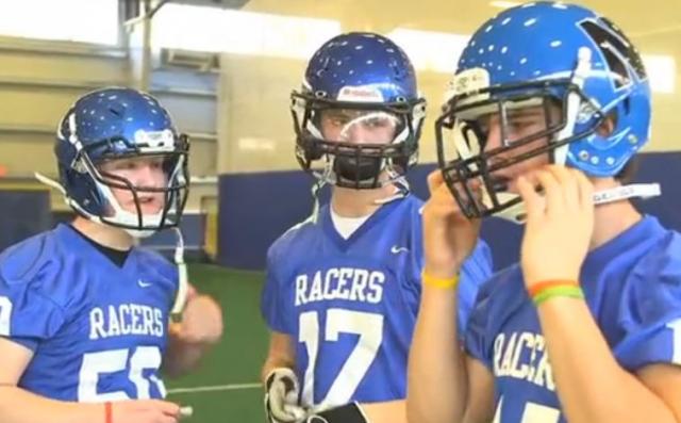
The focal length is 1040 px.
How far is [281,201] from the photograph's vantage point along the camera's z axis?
924cm

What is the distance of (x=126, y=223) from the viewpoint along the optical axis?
6.88ft

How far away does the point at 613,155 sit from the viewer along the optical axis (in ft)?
4.47

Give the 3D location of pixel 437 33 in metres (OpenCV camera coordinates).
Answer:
(0.66, -1.20, 7.00)

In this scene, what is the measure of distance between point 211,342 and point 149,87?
981 cm

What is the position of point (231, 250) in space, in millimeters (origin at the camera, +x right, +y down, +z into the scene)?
(-1074, 388, 10234)

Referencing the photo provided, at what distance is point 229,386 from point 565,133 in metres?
3.88

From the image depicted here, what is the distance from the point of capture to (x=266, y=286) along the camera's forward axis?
2.26m

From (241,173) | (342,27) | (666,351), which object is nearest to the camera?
(666,351)

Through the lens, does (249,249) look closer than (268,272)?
No

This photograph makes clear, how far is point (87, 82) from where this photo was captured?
12.0 m

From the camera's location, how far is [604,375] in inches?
46.1

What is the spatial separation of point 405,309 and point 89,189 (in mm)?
697

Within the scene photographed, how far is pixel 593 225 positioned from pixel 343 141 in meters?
0.84

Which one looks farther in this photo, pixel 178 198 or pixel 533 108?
pixel 178 198

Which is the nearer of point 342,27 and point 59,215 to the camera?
point 342,27

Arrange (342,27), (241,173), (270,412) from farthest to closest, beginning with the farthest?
(241,173), (342,27), (270,412)

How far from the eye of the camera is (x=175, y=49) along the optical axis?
12.0 metres

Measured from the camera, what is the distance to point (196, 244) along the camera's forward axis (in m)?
11.6

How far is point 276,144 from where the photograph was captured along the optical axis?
9.39m

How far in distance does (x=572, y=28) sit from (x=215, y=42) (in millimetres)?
9871

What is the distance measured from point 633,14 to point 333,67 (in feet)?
12.2

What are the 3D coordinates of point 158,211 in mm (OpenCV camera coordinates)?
(-375, 0, 2137)
